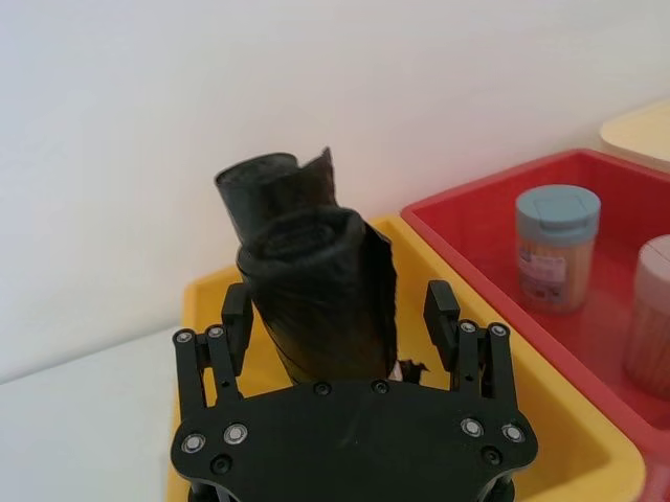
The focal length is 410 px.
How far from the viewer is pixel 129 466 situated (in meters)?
0.275

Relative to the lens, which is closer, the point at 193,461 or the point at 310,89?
the point at 193,461

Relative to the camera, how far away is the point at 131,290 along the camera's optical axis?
0.355 metres

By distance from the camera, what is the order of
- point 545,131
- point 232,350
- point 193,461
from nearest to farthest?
point 193,461 → point 232,350 → point 545,131

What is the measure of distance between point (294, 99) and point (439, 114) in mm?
142

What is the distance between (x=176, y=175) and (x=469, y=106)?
278 mm

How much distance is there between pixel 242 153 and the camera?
33.5 centimetres

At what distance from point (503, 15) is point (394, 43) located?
0.375 ft

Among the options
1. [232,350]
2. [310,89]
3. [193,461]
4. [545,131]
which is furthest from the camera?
[545,131]

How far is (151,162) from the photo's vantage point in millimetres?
313

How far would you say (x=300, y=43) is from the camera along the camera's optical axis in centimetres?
32.0

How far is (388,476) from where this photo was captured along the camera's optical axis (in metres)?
0.096

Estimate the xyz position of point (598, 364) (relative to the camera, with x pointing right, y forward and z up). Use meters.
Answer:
(0.172, 0.265, -0.073)

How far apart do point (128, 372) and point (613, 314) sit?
1.271ft

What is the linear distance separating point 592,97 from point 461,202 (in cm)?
22.7

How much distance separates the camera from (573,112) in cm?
44.6

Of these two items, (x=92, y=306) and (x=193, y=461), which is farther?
(x=92, y=306)

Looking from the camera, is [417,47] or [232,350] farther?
[417,47]

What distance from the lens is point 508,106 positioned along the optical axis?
0.412 metres

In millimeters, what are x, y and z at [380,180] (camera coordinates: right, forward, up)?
(44, 390, 69)

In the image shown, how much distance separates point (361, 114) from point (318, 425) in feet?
0.990

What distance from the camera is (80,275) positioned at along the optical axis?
33.2cm

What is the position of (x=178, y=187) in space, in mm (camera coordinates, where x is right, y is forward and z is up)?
(-124, 327, 52)
